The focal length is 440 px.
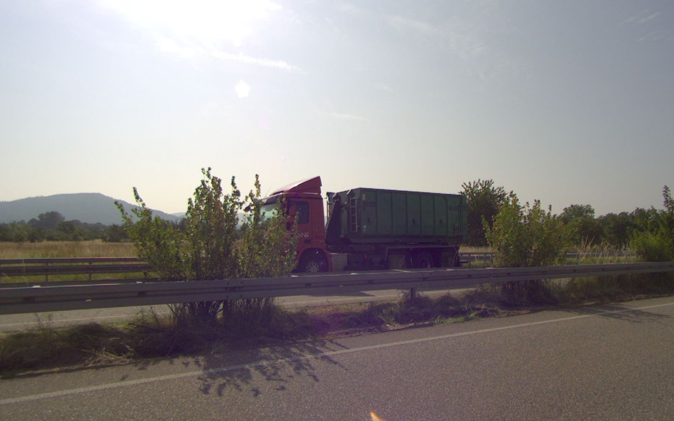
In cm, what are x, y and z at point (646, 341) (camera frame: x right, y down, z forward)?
(426, 174, 636)

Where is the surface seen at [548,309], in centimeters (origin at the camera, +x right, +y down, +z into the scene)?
(398, 181, 862)

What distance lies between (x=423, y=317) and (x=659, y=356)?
354cm

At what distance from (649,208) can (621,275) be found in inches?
161

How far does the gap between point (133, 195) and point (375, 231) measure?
38.9 ft

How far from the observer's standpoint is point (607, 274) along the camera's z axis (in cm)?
1345

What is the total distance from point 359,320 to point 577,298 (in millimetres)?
6272

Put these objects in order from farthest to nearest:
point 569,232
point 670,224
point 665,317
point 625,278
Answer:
1. point 670,224
2. point 625,278
3. point 569,232
4. point 665,317

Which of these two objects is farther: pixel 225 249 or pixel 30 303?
pixel 225 249

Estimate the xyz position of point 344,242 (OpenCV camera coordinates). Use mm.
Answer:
(229, 1107, 15651)

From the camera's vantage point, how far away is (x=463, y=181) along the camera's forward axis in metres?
65.5

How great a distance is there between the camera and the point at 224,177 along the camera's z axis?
7.08 m

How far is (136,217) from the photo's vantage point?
672cm

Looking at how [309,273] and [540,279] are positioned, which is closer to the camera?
[309,273]

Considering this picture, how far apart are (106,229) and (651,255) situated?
2281 inches

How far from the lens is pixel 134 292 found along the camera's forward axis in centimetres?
596

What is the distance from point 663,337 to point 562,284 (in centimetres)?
542

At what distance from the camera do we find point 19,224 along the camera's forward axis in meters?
41.5

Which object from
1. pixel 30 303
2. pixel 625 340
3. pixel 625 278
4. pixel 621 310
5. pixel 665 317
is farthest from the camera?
pixel 625 278

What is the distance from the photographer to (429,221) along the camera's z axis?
60.3 feet

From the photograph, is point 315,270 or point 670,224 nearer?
point 315,270

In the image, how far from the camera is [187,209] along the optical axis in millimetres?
7302

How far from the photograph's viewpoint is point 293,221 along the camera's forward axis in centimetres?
764
